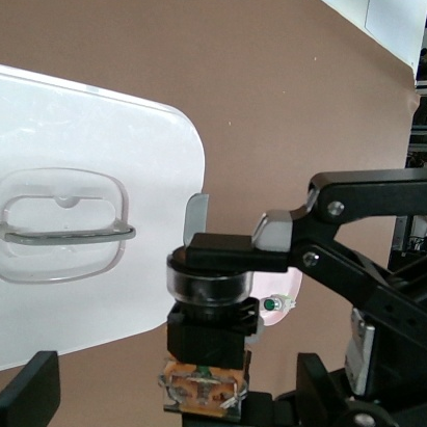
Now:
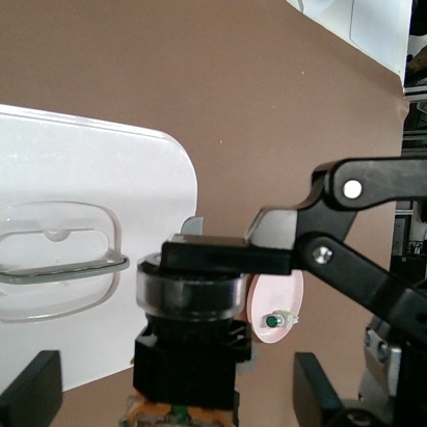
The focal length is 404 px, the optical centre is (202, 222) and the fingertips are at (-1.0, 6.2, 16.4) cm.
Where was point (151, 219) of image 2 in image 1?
[158, 193]
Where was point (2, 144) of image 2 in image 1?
[17, 109]
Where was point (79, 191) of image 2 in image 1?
[90, 160]
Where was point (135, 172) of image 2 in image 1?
[145, 145]
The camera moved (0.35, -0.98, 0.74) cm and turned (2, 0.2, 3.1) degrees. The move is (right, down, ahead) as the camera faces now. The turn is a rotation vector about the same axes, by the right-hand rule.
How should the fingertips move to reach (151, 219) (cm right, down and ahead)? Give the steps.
Same point in image 1: (158, 193)
Lens distortion: small
Without the rotation = (158, 193) rotated by (-2, -0.2, -3.1) degrees = (156, 210)
Parallax in y = 210 − 219 = -9 px, too small to triangulate
Depth ≈ 39.6 cm
Right of the camera = (x − centre x) × depth ÷ focal length = (151 − 202) × 39.6 ÷ 404 = -5.0 cm
Down from the camera = (y − centre y) × depth ÷ focal length = (219 − 222) × 39.6 ÷ 404 = -0.3 cm
Offset = (right, down, depth) − fingertips = (-5.0, -0.3, 39.6) − (-1.0, 6.2, 16.4) = (-4.0, -6.5, 23.2) cm
If I closed now, would that point be between the fingertips? no
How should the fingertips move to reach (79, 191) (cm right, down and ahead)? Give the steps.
Same point in image 1: (90, 160)
Lens distortion: small
Without the rotation = (90, 160) rotated by (-2, -0.2, -3.1) degrees = (86, 180)
Parallax in y = 180 − 191 = -11 px
Pixels from centre = 180 − 222 = -42 px
Depth = (focal length × move down − pixels from centre × move ahead) ÷ parallax = (404 × (-0.98) − (-42) × 0.74) ÷ (-11) = (-395.92 − (-31.08)) ÷ (-11) = -364.84 ÷ (-11) = 33.2 cm
Right of the camera = (x − centre x) × depth ÷ focal length = (79 − 202) × 33.2 ÷ 404 = -10.1 cm
Down from the camera = (y − centre y) × depth ÷ focal length = (191 − 222) × 33.2 ÷ 404 = -2.5 cm
Offset = (right, down, depth) − fingertips = (-10.1, -2.5, 33.2) − (-1.0, 6.2, 16.4) = (-9.1, -8.7, 16.8) cm
If I closed now, would that point be between the fingertips? no
